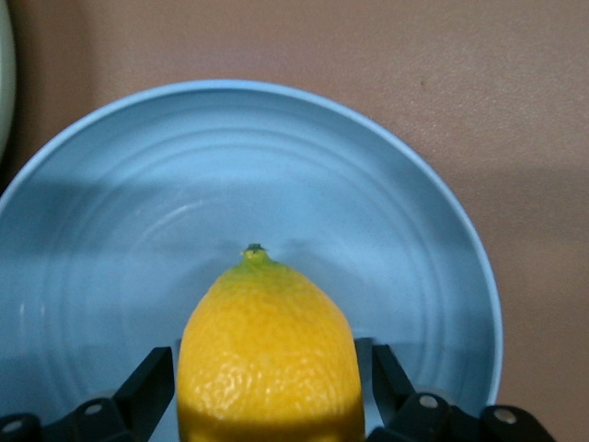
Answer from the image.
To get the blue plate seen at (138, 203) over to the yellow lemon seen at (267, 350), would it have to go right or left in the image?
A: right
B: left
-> A
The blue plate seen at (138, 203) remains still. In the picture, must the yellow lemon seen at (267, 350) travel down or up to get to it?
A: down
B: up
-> B
